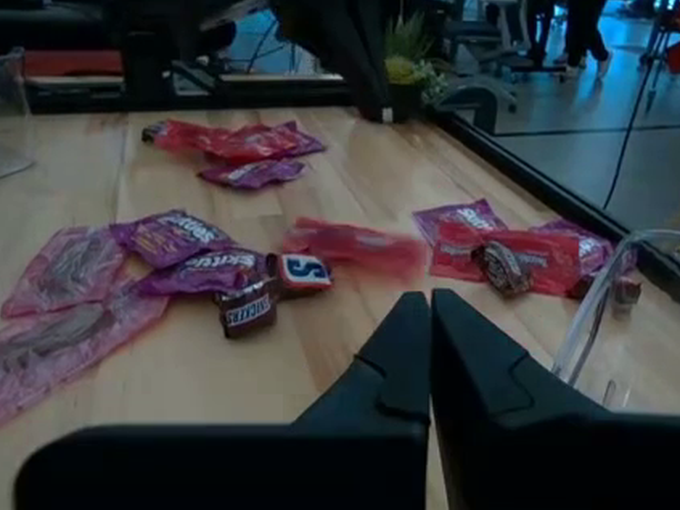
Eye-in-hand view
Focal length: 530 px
A point further along the ray from the translucent red packet near 73,269 past the red candy packet near 386,253 lies on which side of the red candy packet near 386,253, right or left?
=> right
If this image loads line by line from the top down, which of the purple packet near 254,174 or the translucent red packet near 73,269 appears on screen first?
=> the purple packet
If the purple packet near 254,174 were removed, would the number of items to the right of the gripper, from the camera's view, go down?
=> no
With pixel columns counted from the left edge, is the centre column minus the pale pink packet near 476,214's column positive or negative?
=> negative
Suppose the red candy packet near 386,253 stays put and the translucent red packet near 73,269 gets nudged away from it. Seen from the camera, does the translucent red packet near 73,269 slide left or right?
=> left
If this photo were flipped top-to-bottom, would the purple packet near 254,174 be to the right or left of the pale pink packet near 476,214?
=> left
